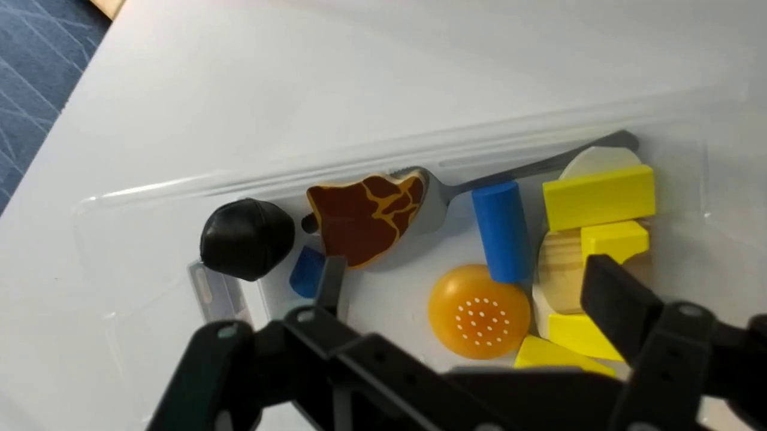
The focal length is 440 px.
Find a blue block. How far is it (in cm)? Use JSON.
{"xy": [503, 233], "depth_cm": 27.5}
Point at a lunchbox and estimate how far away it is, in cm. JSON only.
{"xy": [392, 306], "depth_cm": 33.7}
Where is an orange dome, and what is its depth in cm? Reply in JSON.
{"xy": [480, 317], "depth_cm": 28.4}
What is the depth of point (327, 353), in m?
0.097
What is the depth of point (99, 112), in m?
0.339
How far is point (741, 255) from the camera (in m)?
0.281
